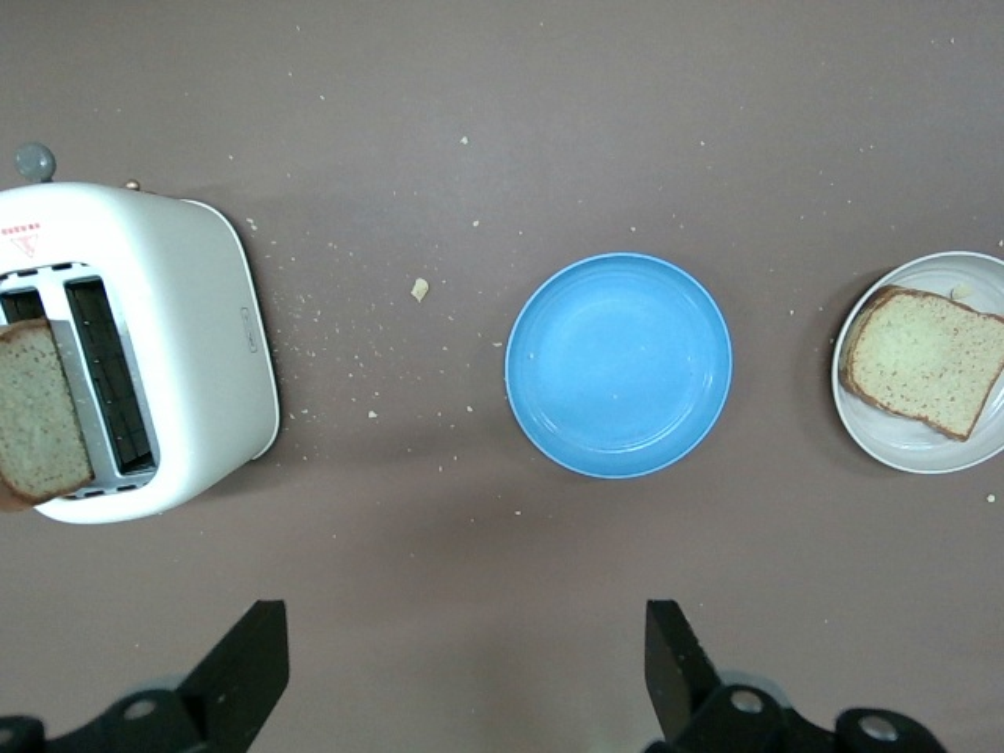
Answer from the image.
1. A hand reaching in from which edge of the photo is less likely to knock the slice near column 43, row 454, left or right?
right
2. If the image were mistakenly rotated 180 degrees, which side of centre would the toaster near column 137, row 275 land on, left or right?
right
